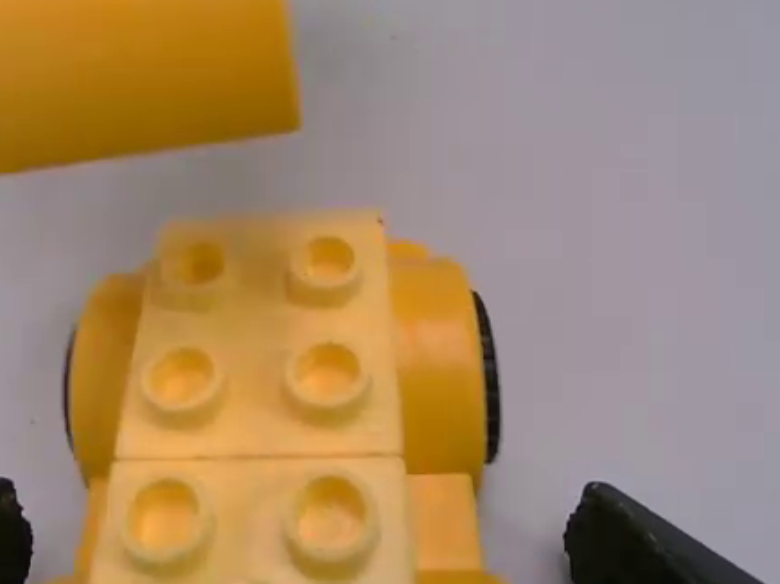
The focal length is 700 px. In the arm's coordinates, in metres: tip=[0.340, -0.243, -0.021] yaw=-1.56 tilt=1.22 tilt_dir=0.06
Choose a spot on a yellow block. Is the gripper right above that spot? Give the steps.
Yellow block: at (245, 572)
Where the gripper would land: (294, 520)
Offset right in the picture ≈ -0.001 m
Offset up in the picture ≈ -0.016 m
Picture right, in the arm's axes = (cos(yaw), sin(yaw)) = (cos(-1.56), sin(-1.56)) = (0.011, -1.000)
Picture up, in the arm's axes = (-sin(yaw), cos(yaw)) = (1.000, 0.011)
Move = offset right × picture right + offset up × picture up = -0.001 × (0.011, -1.000) + (-0.016) × (1.000, 0.011) = (-0.016, 0.001) m
Goal = tip + move = (0.340, -0.243) + (-0.016, 0.001) = (0.324, -0.242) m
Length of the move = √((-0.016)² + 0.001²) = 0.016 m
Lined up (within 0.02 m)? 0.016 < 0.02, so yes
